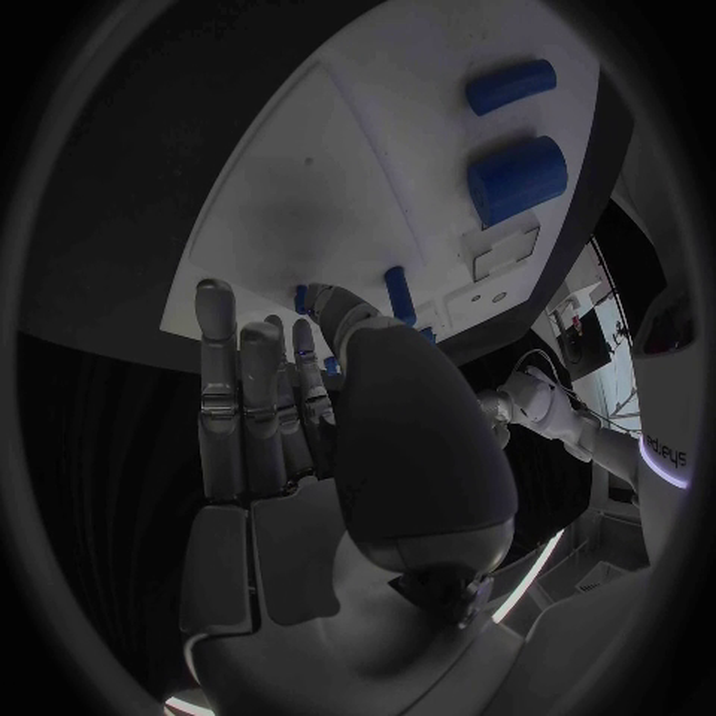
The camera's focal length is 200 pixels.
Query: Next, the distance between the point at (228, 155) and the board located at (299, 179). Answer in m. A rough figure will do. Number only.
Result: 0.03
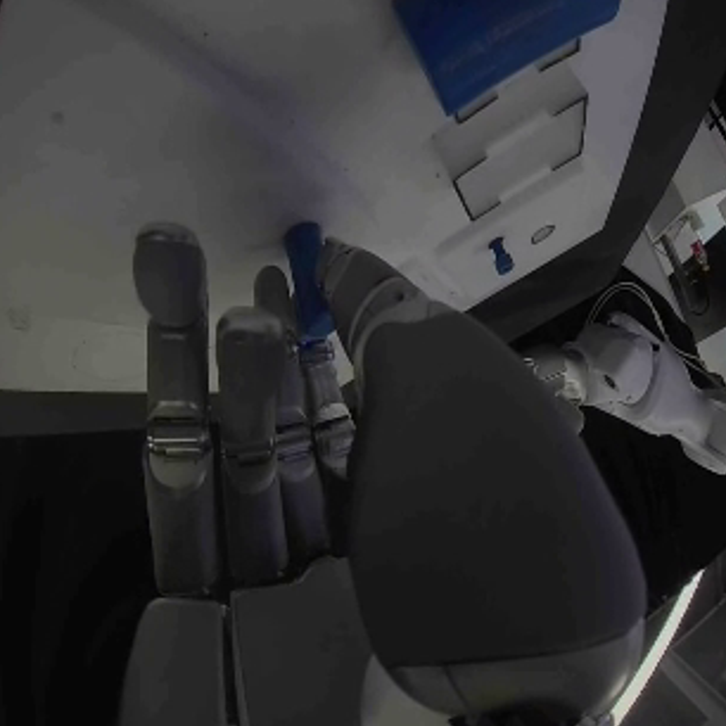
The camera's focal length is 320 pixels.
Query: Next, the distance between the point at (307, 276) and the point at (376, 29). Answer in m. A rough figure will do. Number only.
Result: 0.08
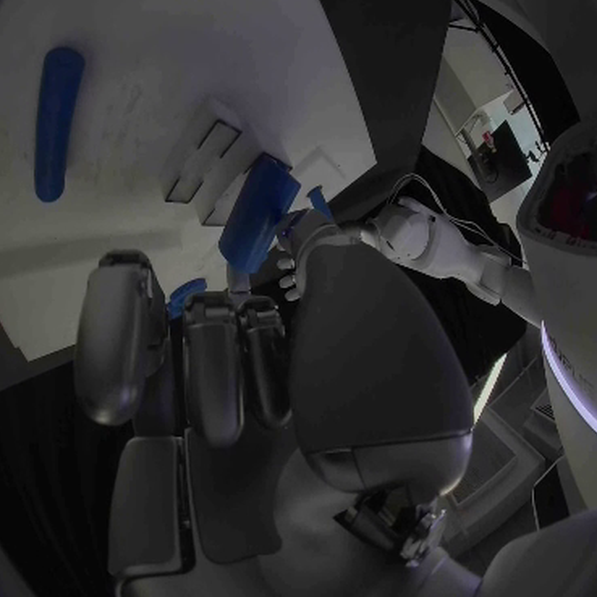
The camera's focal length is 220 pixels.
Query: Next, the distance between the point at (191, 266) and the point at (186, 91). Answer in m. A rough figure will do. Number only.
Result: 0.20
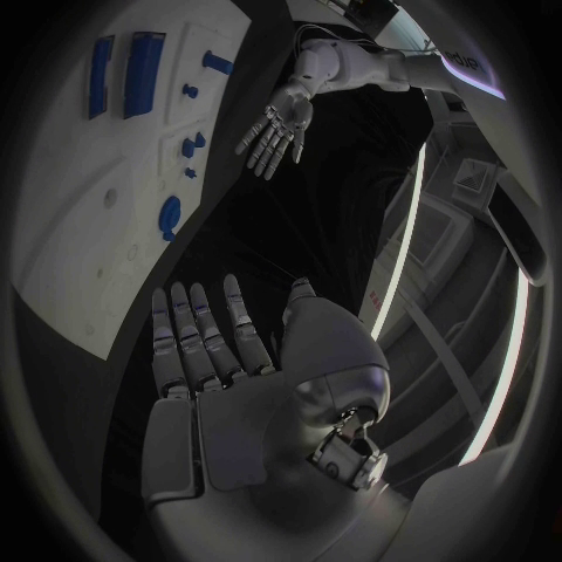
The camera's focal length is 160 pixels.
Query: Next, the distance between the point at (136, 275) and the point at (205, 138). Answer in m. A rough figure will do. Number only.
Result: 0.28
